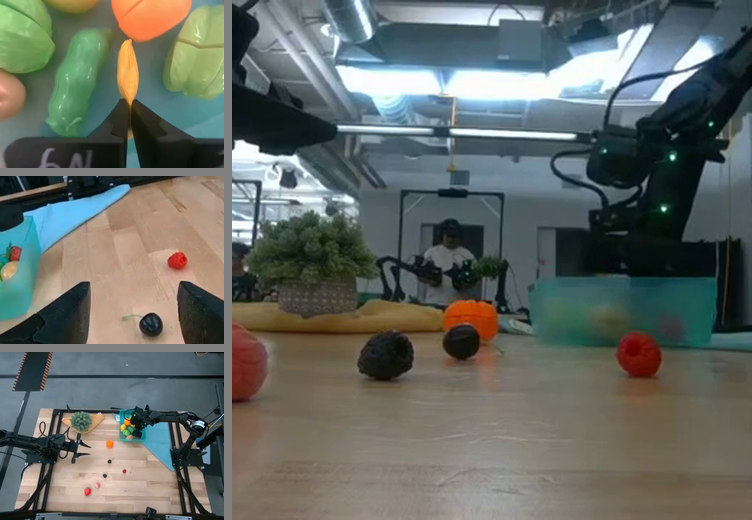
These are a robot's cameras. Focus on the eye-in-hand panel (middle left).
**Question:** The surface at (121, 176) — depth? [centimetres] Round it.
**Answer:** around 68 centimetres

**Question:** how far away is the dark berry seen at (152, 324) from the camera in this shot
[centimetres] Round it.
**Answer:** around 28 centimetres

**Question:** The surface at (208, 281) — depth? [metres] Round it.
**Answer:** around 0.34 metres

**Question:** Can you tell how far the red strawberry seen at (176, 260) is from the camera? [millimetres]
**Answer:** around 366 millimetres

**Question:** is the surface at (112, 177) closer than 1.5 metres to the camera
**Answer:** yes

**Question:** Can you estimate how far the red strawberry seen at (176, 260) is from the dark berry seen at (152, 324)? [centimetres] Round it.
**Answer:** around 12 centimetres

